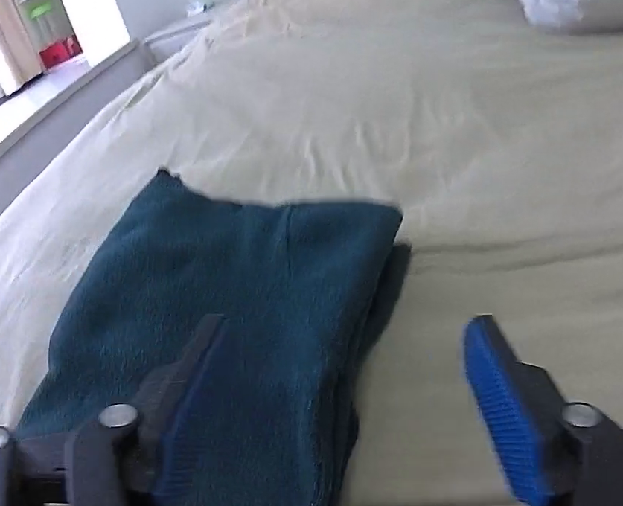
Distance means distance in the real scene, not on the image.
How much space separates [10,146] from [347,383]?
1521 millimetres

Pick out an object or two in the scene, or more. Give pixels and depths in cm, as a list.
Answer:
- wide bed (622, 176): 30.4 cm
- flat rectangle (243, 325): 27.5 cm

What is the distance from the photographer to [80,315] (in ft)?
1.017

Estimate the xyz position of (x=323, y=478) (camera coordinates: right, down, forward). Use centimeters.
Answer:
(0.4, 10.8, 20.1)

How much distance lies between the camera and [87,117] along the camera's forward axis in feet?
5.300

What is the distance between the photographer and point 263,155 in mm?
493

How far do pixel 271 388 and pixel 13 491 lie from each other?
7.07 inches

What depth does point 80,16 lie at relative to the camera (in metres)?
1.836

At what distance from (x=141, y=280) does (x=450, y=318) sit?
0.704 feet

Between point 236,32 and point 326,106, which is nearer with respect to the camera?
point 326,106

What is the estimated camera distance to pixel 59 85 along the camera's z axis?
1.593m

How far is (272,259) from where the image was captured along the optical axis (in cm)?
31.3

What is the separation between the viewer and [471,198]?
347 millimetres

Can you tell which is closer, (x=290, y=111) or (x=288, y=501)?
(x=288, y=501)

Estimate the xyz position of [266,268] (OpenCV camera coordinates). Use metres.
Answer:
(-0.030, 0.010, 0.307)

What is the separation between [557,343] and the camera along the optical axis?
23.1 cm

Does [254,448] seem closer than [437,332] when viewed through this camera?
Yes

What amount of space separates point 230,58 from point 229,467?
0.805m
